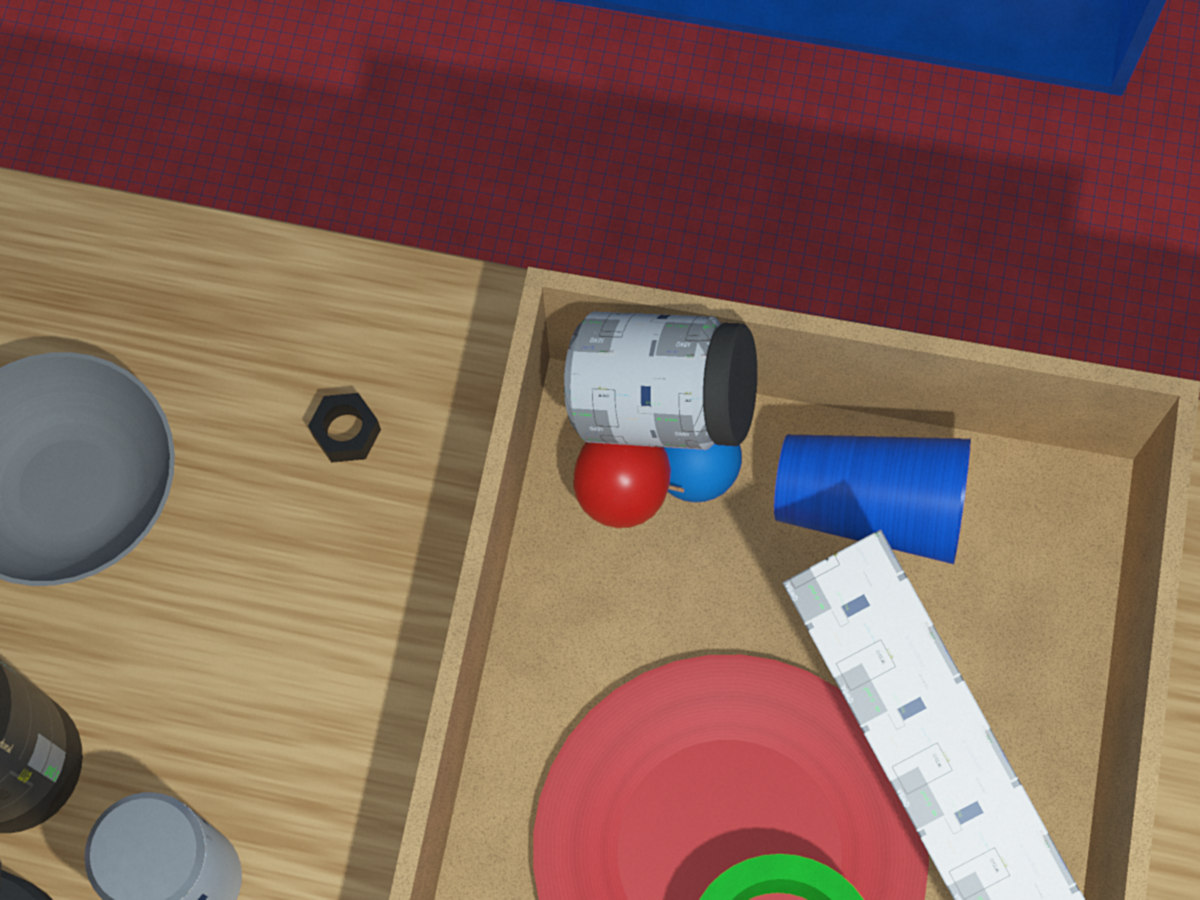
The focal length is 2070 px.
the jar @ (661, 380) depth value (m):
1.2
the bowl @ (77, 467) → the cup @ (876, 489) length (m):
0.5
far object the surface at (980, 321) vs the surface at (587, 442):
surface at (980, 321)
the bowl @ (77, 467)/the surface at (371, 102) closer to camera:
bowl @ (77, 467)
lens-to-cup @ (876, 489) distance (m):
1.2
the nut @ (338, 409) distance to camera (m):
1.3
